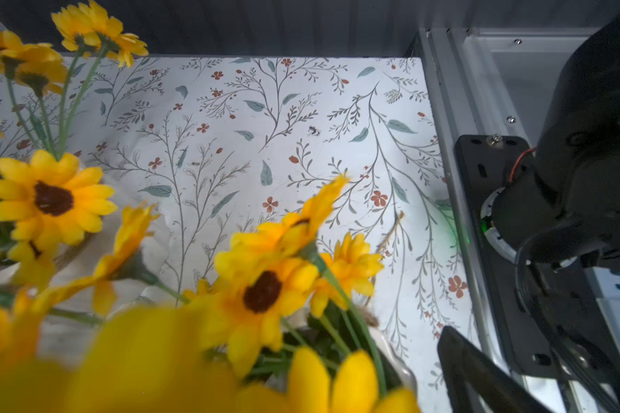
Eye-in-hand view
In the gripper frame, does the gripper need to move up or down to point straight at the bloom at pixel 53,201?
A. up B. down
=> A
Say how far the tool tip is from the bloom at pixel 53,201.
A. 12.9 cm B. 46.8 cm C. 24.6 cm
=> A
